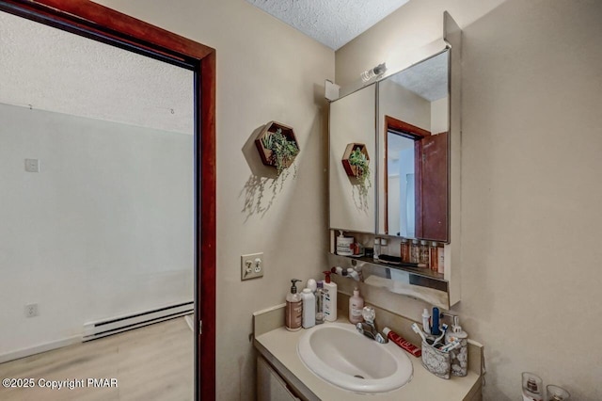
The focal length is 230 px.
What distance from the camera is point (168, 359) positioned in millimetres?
1846

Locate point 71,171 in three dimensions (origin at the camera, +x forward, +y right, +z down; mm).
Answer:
(2162, -2138, -268)

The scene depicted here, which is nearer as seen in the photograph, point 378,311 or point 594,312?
point 594,312

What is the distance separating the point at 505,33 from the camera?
0.77m

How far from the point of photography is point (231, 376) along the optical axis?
100cm

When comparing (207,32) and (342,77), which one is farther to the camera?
(342,77)

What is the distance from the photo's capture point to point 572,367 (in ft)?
2.14

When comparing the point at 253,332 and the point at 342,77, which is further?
the point at 342,77

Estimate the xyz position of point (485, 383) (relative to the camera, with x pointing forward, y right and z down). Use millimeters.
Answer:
(802, 640, 633)

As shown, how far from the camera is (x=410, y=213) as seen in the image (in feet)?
3.18

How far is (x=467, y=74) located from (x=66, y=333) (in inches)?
135

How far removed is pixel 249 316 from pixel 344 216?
0.66 metres

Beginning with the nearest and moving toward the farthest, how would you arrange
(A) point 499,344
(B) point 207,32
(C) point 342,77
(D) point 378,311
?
(A) point 499,344 < (B) point 207,32 < (D) point 378,311 < (C) point 342,77

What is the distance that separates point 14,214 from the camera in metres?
1.96

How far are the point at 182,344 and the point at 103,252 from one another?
3.94 feet

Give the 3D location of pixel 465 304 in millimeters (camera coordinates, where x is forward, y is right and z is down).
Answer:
(859, 609, 386)

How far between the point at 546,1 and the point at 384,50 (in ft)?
1.83

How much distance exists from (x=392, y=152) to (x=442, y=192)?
0.92ft

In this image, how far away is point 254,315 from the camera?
105cm

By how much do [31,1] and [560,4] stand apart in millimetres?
1488

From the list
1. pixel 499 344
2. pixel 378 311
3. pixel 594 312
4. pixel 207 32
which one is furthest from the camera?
pixel 378 311

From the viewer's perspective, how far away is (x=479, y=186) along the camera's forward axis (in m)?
0.83

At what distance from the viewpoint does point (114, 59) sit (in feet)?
4.34
